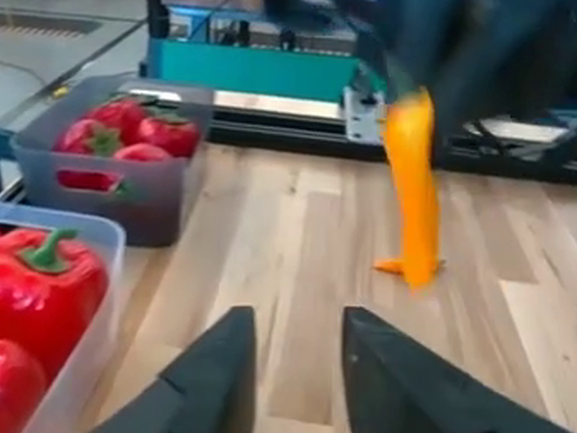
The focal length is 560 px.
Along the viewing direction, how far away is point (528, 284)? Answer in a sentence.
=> Measured from the camera, point (528, 284) is 460 mm away.
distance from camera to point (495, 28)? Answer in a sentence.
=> The estimated depth of point (495, 28) from the camera is 169 mm.
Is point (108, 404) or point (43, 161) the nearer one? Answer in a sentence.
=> Weighing point (108, 404) against point (43, 161) for camera distance, the nearer is point (108, 404).
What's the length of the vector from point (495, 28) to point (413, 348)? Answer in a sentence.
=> Point (495, 28) and point (413, 348) sit about 120 mm from each other.
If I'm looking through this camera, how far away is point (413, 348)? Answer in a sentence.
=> The estimated depth of point (413, 348) from the camera is 85 mm.
